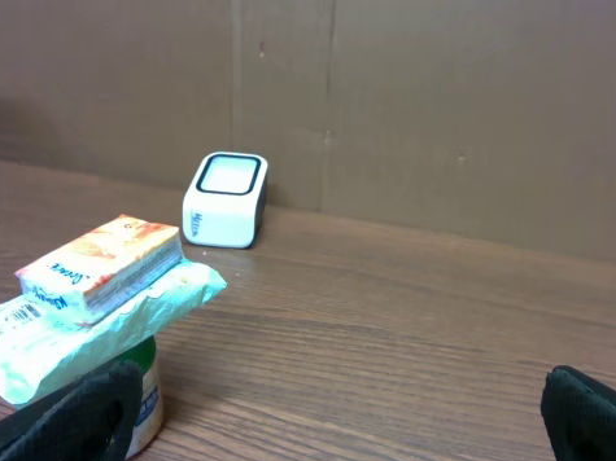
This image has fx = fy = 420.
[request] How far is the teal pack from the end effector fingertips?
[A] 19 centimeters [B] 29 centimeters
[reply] [A] 19 centimeters
